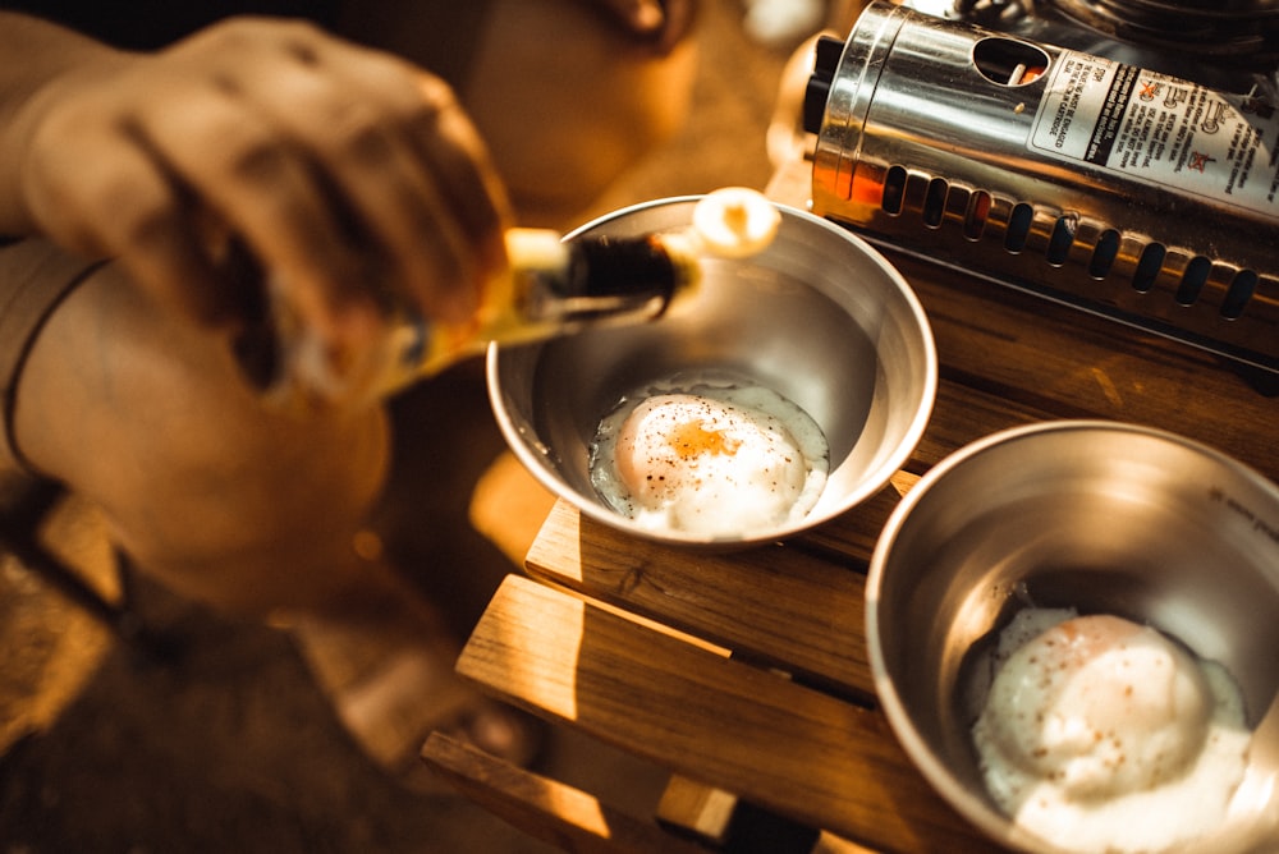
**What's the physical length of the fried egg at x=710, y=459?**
7.1 cm

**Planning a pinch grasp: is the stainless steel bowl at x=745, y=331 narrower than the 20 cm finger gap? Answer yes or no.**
Yes

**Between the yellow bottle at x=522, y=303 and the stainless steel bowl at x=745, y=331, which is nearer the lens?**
The yellow bottle

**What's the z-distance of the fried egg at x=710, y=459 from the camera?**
37.3 cm

